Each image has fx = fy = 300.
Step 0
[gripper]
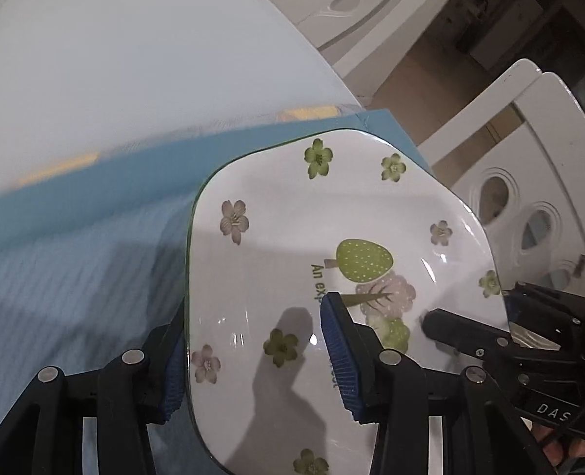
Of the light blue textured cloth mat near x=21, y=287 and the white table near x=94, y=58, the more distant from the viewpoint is the white table.
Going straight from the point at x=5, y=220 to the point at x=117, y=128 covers 9.6 centimeters.
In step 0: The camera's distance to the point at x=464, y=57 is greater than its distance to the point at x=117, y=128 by 297.8 centimeters.
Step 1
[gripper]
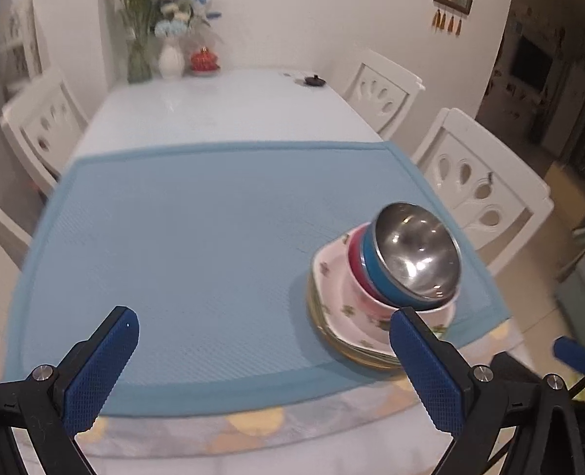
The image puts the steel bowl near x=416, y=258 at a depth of 28.5 centimeters.
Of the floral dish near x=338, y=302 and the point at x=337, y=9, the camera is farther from the point at x=337, y=9.
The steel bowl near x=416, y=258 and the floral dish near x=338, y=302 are 9.5 centimeters apart.
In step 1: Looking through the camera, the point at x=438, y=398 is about 7.4 centimeters away.
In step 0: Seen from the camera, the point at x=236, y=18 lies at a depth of 25.5 centimeters.
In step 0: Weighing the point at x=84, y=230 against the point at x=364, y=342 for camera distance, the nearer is the point at x=364, y=342.
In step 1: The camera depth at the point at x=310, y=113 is 76.9 centimeters.
